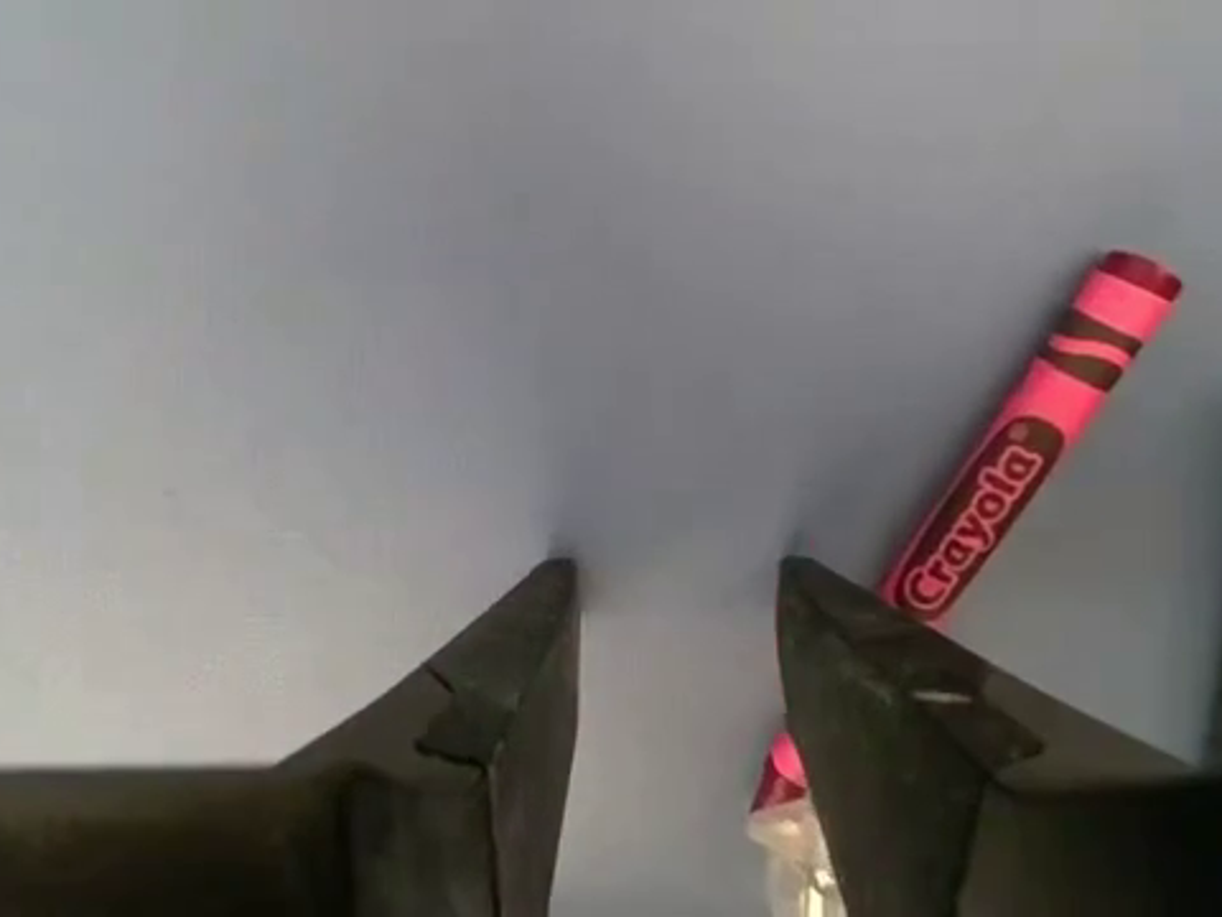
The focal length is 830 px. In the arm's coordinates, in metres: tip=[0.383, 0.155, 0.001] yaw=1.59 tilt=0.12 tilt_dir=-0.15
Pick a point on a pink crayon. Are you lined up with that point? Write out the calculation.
Pink crayon: pixel (1017, 459)
Where the gripper would land: (687, 586)
Error right in the picture: about 0.038 m
Error up in the picture: about 0.021 m
Picture right, in the arm's axes = (cos(yaw), sin(yaw)) = (cos(1.59), sin(1.59)) = (-0.019, 1.000)
Picture up, in the arm's axes = (-sin(yaw), cos(yaw)) = (-1.000, -0.019)
Move = error right * picture right + error up * picture up = 0.038 * (-0.019, 1.000) + 0.021 * (-1.000, -0.019) = (-0.022, 0.038) m
New position = tip + move = (0.383, 0.155) + (-0.022, 0.038) = (0.361, 0.193) m
Length of the move = sqrt((-0.022)^2 + 0.038^2) = 0.044 m
Lined up (within 0.02 m)? 0.044 >= 0.02, so no
